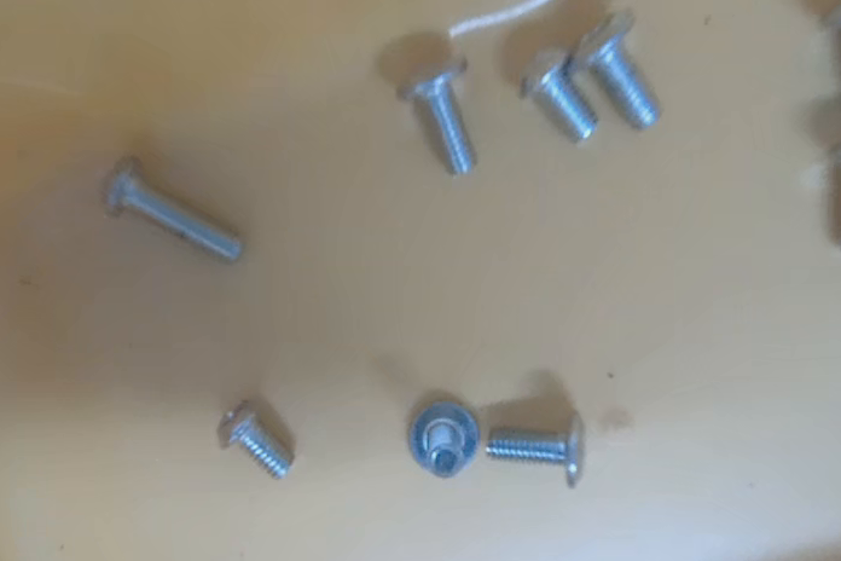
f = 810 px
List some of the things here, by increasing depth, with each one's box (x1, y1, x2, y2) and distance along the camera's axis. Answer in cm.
1. silver metal screw: [569, 11, 659, 129]; 12.1 cm
2. silver metal screw: [521, 48, 597, 143]; 12.4 cm
3. silver metal screw: [399, 59, 476, 175]; 12.5 cm
4. silver metal screw: [104, 157, 243, 262]; 13.0 cm
5. silver metal screw: [485, 415, 584, 488]; 13.3 cm
6. silver metal screw: [408, 399, 481, 479]; 13.6 cm
7. silver metal screw: [220, 400, 294, 479]; 13.8 cm

